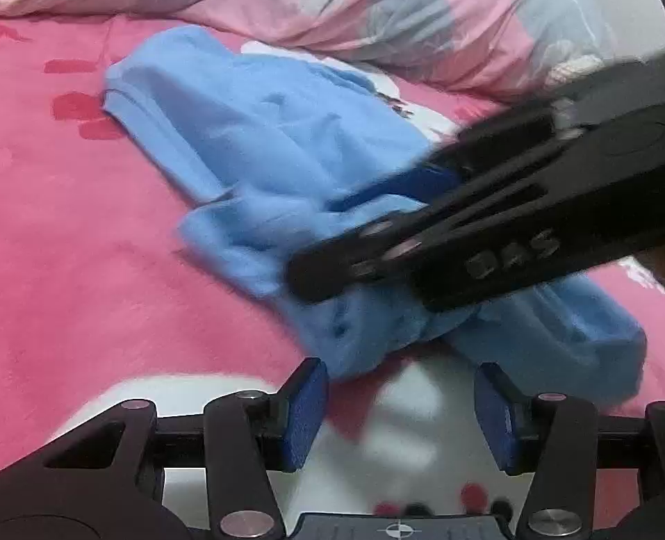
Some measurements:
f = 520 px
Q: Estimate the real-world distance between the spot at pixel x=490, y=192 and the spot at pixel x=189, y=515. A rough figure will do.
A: 0.11 m
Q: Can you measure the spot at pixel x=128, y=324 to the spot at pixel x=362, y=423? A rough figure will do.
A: 0.08 m
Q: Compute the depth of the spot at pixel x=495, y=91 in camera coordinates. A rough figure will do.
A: 0.70 m
